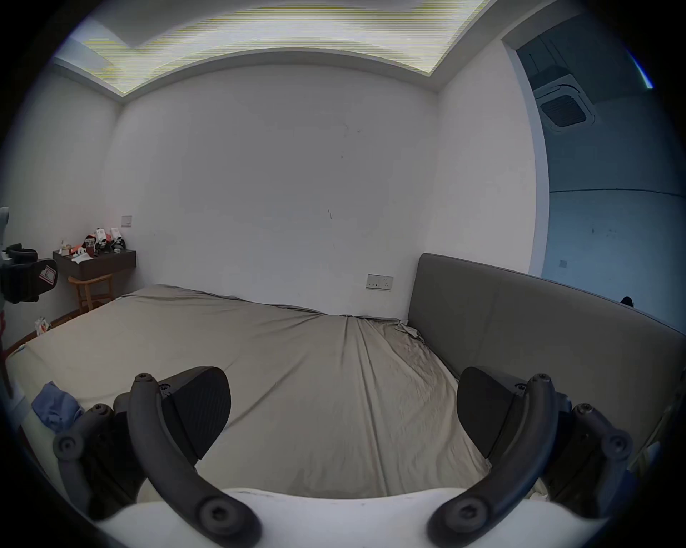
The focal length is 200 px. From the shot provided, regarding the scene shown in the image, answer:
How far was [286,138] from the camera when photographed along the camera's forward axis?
1098 mm

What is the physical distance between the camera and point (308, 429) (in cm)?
44.7

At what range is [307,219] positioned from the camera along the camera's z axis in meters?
1.223

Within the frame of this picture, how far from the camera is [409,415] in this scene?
528 mm

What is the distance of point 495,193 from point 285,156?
3.954ft

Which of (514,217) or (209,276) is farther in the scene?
(209,276)

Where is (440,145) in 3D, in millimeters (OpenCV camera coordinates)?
(700, -925, 1160)

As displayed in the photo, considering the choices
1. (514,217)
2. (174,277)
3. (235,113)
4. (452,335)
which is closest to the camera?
(514,217)

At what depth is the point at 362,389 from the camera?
646mm

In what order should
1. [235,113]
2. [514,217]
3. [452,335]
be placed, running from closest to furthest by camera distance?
[514,217]
[452,335]
[235,113]

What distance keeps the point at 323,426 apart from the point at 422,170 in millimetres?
1497

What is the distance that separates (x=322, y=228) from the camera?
1.243 m

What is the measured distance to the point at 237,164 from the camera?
1.098 m

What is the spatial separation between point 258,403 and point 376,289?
102.4 cm

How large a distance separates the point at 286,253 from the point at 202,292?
70.1cm

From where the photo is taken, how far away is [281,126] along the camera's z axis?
3.526ft

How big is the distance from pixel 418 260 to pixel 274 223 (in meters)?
0.983

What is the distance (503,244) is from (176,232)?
1947 millimetres

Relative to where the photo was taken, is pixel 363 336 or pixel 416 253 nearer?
pixel 363 336

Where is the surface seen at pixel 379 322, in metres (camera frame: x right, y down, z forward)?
(0.248, 0.318, 1.316)

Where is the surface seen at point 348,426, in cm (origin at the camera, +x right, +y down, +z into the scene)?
(1.5, 43.3, 47.4)

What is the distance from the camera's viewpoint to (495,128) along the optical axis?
643 mm

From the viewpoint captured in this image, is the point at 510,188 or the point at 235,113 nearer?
the point at 510,188
